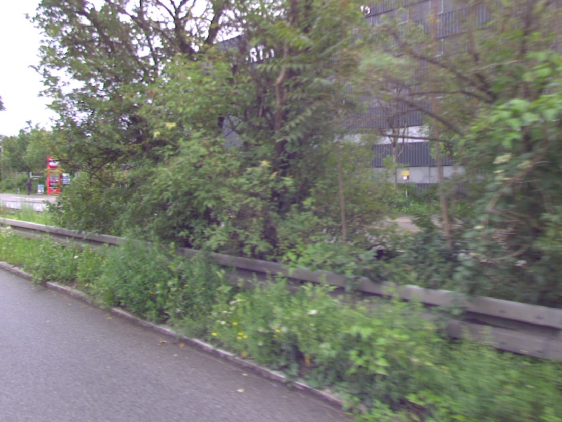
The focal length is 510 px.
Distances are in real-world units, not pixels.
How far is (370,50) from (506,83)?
120cm

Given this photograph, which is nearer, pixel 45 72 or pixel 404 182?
pixel 404 182

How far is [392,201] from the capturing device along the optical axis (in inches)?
204

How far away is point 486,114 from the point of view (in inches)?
159

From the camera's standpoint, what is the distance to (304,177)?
5108 millimetres

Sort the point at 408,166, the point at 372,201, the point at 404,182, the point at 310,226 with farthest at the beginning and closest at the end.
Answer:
the point at 408,166 > the point at 372,201 > the point at 404,182 > the point at 310,226

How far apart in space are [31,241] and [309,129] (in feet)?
22.2

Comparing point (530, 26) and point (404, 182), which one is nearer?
point (530, 26)

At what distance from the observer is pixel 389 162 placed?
592 cm

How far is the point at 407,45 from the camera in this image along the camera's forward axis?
3492 mm

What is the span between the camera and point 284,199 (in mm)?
4912

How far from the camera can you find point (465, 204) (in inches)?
175

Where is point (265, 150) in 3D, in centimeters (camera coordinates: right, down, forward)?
(-16, -60, 519)

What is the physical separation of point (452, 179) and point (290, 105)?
194cm

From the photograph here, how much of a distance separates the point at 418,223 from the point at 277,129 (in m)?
1.80

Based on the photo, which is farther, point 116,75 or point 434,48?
point 116,75

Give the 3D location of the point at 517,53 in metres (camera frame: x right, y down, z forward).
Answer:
(1.65, -1.06, 3.42)

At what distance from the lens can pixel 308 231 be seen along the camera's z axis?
464 cm

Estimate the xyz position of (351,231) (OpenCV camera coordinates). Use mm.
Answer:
(789, 219, 5599)

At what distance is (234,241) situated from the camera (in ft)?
23.4

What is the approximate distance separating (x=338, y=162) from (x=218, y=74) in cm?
149

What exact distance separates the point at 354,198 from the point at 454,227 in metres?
1.21

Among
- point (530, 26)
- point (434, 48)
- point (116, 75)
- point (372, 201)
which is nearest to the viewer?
point (530, 26)
